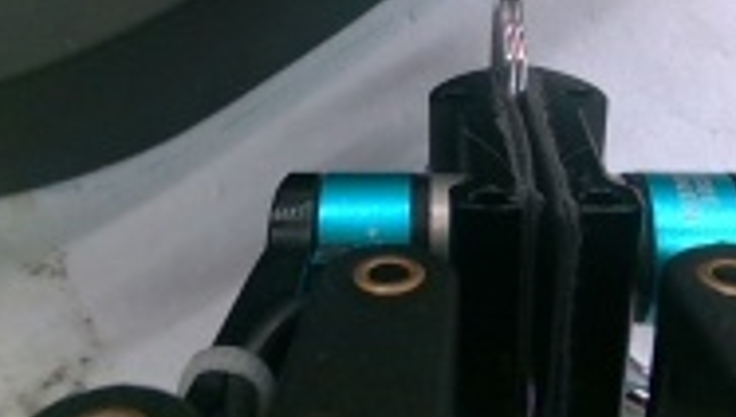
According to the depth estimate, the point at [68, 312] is 118 mm from the camera.
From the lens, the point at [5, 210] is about 123 mm away.
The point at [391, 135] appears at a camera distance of 125 mm.
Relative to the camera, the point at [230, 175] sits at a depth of 124 mm.
